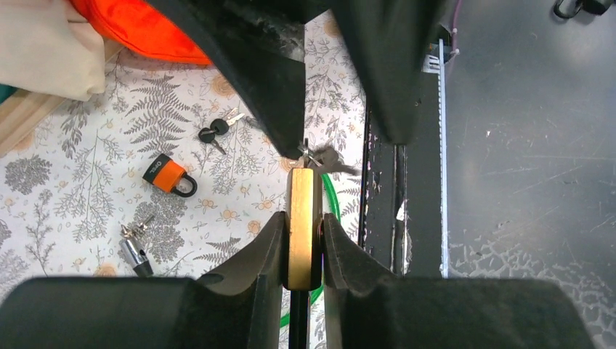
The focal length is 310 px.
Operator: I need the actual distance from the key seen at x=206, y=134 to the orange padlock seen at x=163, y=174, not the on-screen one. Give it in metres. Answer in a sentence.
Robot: The direct distance between the key seen at x=206, y=134 and the orange padlock seen at x=163, y=174 works out to 0.086m.
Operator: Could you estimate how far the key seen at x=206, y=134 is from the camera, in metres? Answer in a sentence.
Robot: In this image, the depth of the key seen at x=206, y=134 is roughly 0.474m.
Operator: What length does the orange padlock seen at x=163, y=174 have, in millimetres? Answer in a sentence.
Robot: The actual length of the orange padlock seen at x=163, y=174 is close to 72mm.
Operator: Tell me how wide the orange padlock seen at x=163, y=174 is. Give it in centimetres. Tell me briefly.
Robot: Edge to edge, the orange padlock seen at x=163, y=174 spans 4.1cm.
